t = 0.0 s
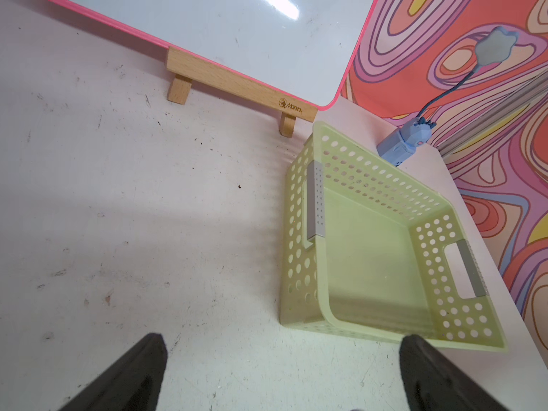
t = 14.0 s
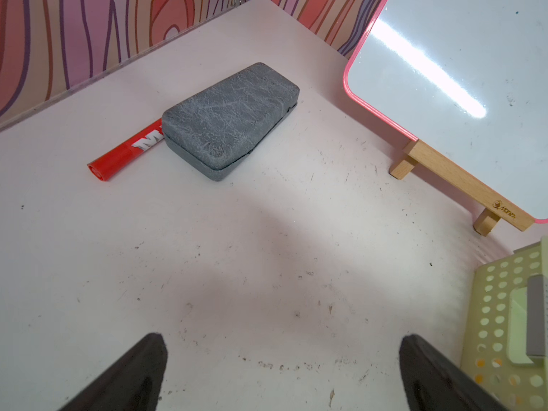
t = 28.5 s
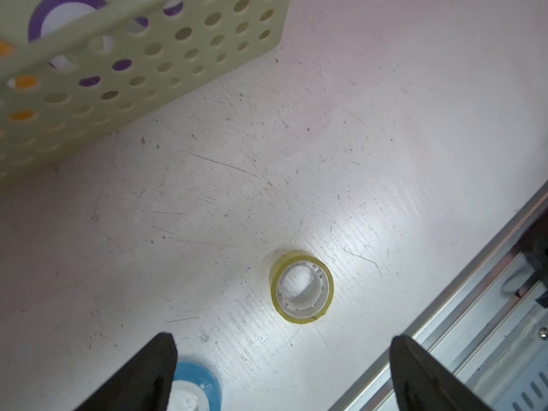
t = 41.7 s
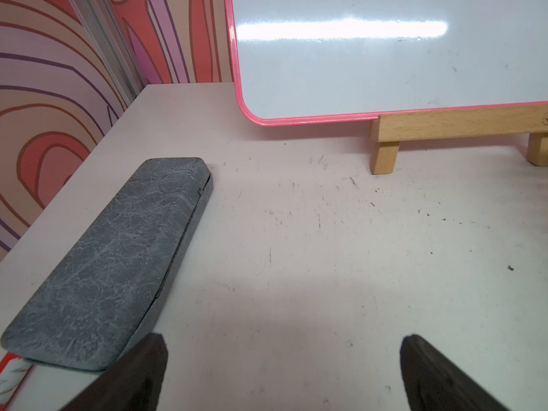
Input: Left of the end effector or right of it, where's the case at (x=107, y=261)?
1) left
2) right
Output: 1)
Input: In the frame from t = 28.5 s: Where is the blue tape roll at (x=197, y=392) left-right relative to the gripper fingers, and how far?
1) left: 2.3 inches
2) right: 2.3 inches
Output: 1)
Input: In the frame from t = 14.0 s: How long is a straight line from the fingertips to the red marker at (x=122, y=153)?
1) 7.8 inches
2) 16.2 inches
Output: 1)
